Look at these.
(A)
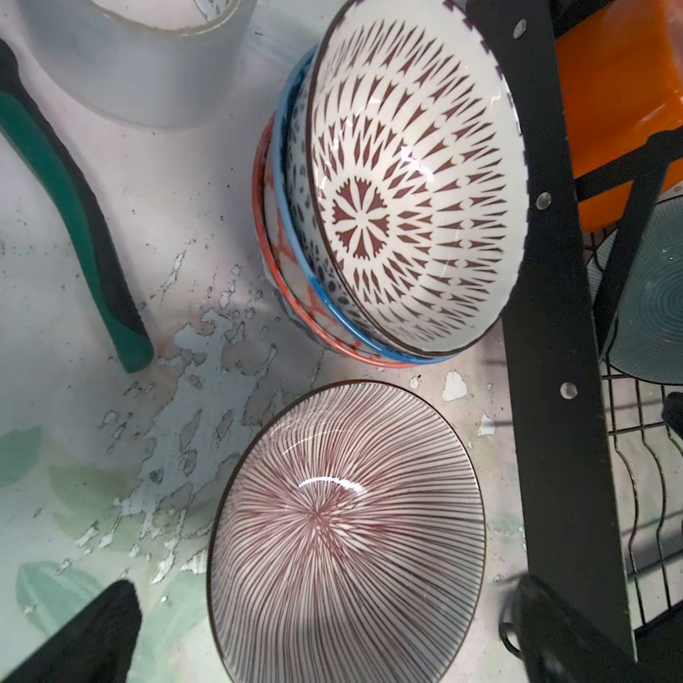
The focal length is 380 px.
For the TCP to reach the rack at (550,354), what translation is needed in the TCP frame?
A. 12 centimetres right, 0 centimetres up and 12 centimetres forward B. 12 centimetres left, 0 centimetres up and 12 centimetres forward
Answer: A
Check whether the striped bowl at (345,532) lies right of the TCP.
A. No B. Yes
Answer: B
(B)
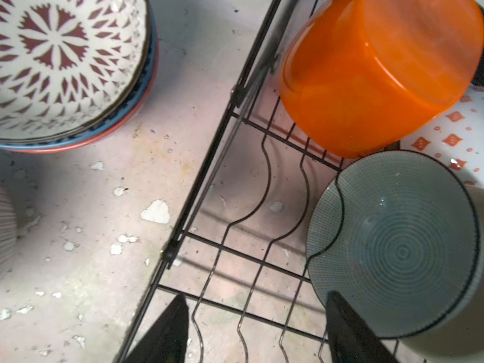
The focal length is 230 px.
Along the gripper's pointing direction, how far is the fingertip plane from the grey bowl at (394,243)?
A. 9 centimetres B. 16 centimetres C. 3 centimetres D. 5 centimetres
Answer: D
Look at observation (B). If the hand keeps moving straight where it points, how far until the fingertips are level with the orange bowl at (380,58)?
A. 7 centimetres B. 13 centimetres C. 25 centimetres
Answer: A
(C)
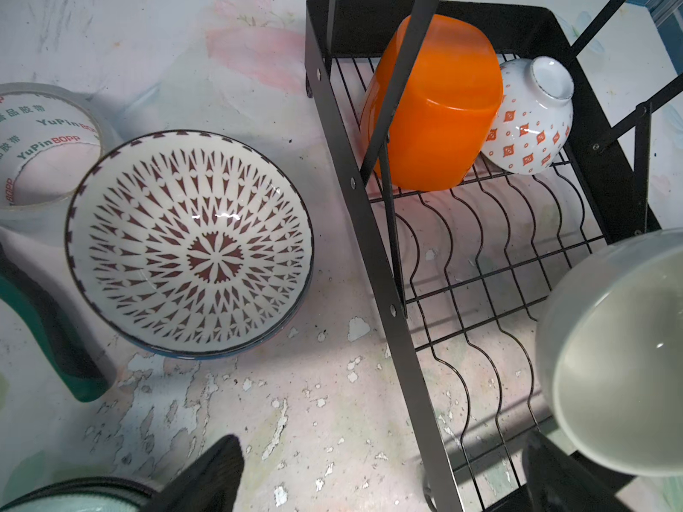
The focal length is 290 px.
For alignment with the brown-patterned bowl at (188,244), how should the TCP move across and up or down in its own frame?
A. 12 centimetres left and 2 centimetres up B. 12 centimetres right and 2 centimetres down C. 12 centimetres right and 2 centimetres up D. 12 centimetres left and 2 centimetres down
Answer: A
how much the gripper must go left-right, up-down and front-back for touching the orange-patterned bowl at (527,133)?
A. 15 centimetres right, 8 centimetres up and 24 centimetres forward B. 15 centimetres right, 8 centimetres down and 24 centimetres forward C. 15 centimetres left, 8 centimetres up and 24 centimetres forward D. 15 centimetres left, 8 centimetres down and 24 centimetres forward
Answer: A
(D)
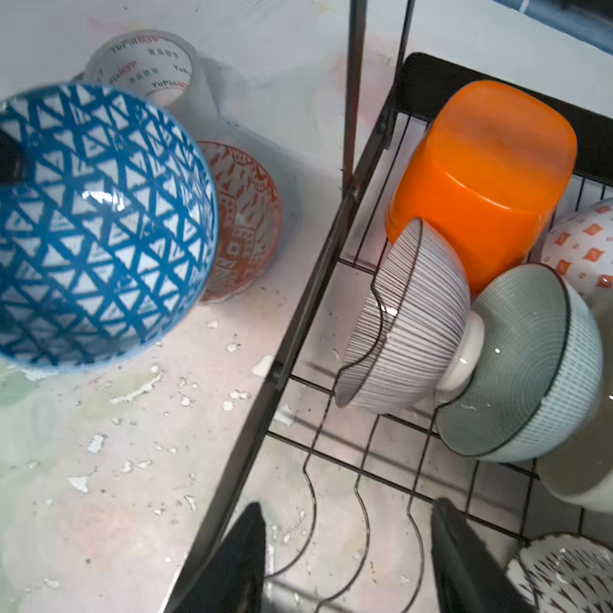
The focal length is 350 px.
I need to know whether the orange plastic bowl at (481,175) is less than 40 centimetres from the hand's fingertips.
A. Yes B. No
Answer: A
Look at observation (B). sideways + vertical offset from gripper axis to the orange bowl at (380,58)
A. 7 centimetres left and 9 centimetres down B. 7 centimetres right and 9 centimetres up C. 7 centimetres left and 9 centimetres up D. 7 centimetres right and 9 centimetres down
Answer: B
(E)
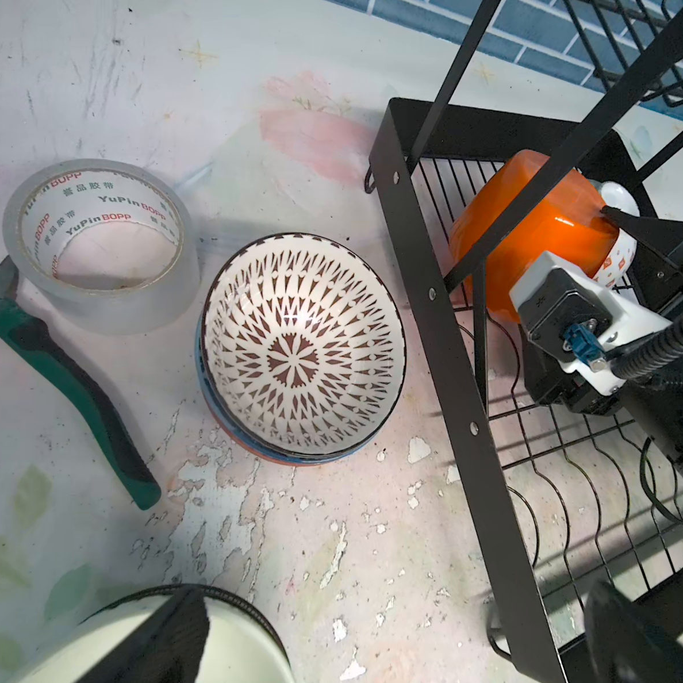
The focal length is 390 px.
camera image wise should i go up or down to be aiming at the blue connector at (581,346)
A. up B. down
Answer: A
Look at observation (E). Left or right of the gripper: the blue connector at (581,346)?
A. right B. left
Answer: A
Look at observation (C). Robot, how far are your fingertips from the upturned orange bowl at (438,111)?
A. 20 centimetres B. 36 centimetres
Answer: A
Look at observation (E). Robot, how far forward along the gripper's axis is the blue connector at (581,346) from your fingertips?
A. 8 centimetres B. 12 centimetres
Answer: B
